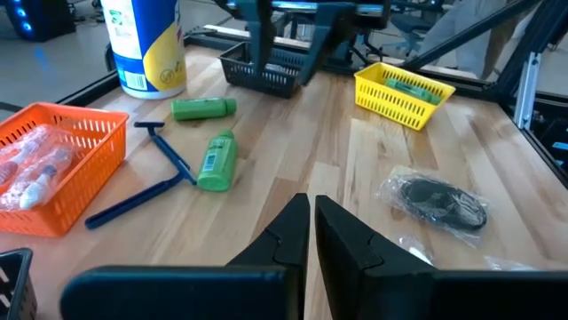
- Could you estimate how far the point at (422, 161) is from the camera in m? Format: JSON
- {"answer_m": 0.425}
- Could you estimate how far the point at (154, 85) is from the camera in m? Format: JSON
- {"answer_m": 0.462}
- Could you estimate how far the point at (438, 236) is from the camera in m? Format: JSON
- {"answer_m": 0.315}
- Could you estimate how far the point at (540, 221) is from the camera in m? Format: JSON
- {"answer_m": 0.350}
- Could you estimate how far the point at (37, 73) is from the camera in m? Format: JSON
- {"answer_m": 2.410}
- Could you estimate how far the point at (114, 196) is from the camera in m? Format: JSON
- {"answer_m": 0.310}
- depth from camera for the point at (272, 76)
Measure in m. Format: JSON
- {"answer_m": 0.506}
- how far apart the point at (114, 196) and the point at (540, 221)
Measure in m. Format: JSON
- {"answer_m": 0.503}
